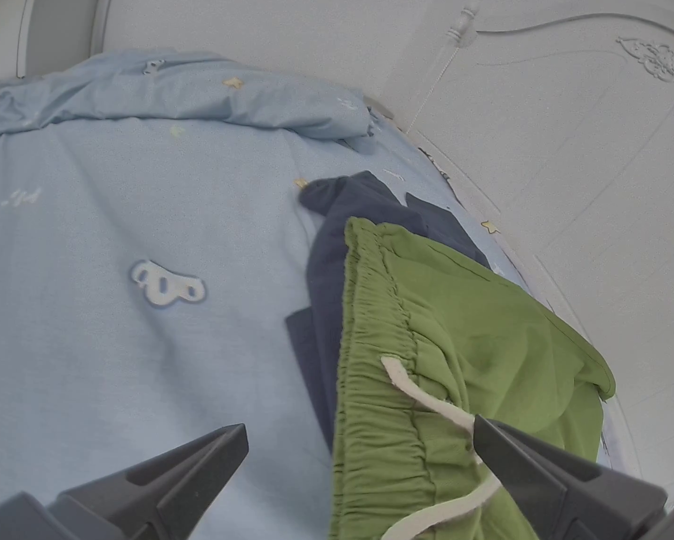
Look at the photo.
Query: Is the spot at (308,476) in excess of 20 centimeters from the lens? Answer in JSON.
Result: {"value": false}
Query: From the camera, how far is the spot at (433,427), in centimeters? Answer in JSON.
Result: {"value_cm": 8.4}
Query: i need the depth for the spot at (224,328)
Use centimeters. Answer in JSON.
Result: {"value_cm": 14.4}
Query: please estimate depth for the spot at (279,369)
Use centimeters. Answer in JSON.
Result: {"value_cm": 14.0}
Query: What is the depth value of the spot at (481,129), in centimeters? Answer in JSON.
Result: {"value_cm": 53.6}
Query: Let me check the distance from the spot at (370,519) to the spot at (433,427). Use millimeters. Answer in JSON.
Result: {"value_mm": 45}
